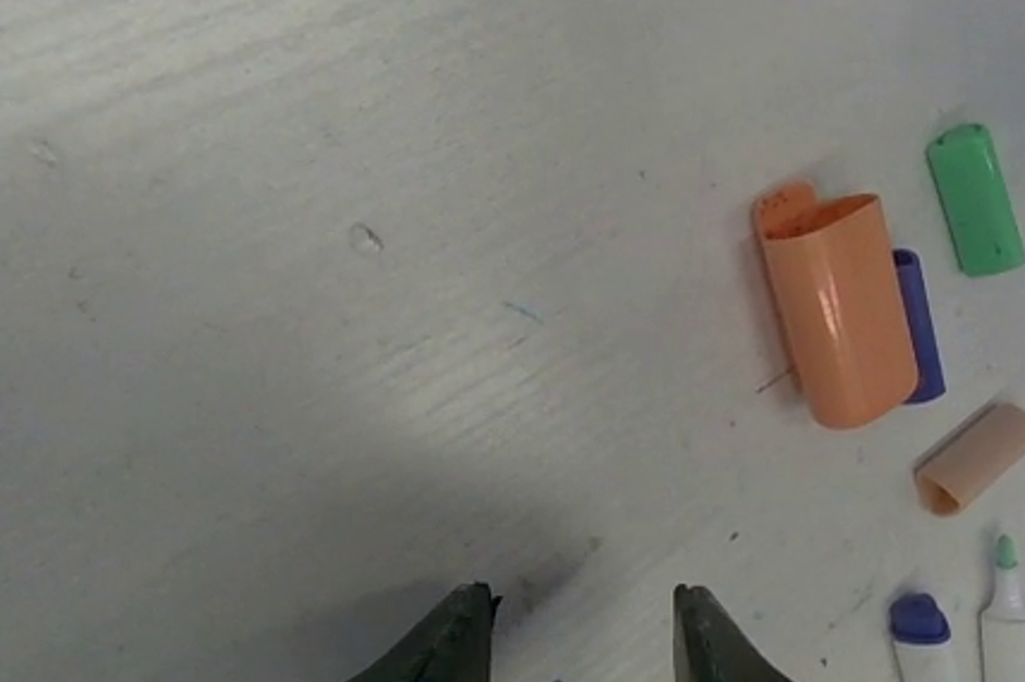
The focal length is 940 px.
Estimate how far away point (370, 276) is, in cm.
13.9
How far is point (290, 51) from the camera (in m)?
0.13
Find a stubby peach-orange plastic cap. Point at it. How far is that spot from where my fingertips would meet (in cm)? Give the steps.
Where the fingertips would meet: at (586, 590), depth ≈ 14.8 cm
Stubby peach-orange plastic cap: at (827, 250), depth ≈ 16.0 cm
Forward = object depth - fingertip depth = 16.0 - 14.8 = 1.2 cm
Right of the fingertips ≈ 4.1 cm
Down from the fingertips ≈ -5.6 cm
Distance = √(forward² + right² + down²) = √(1.2² + 4.1² + (-5.6)²) = 7.0 cm
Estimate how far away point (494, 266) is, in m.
0.15
